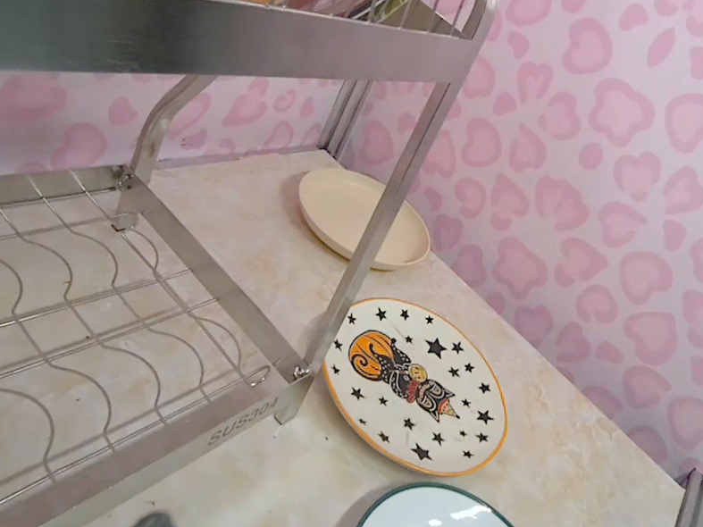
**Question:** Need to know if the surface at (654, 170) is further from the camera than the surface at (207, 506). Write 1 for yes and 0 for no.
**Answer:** 1

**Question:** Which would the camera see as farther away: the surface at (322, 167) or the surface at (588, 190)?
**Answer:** the surface at (322, 167)

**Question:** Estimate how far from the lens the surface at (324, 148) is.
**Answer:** 1040 mm

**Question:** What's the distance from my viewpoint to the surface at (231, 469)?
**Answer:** 525 mm

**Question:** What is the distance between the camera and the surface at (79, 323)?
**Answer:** 570 mm

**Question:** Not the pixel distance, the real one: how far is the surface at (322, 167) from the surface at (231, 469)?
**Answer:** 518 mm

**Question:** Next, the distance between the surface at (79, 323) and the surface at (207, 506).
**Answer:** 188 mm

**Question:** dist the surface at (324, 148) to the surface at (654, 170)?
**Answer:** 543 mm

